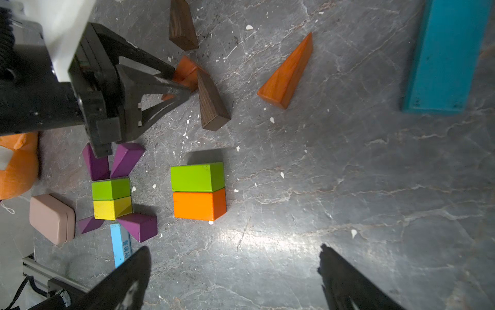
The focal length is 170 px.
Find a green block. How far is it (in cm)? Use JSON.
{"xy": [196, 178], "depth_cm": 19.9}
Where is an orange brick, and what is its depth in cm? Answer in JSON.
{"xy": [195, 206], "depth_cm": 20.0}
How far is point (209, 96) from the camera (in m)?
0.191
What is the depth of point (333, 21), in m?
0.163
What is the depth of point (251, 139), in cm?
20.2
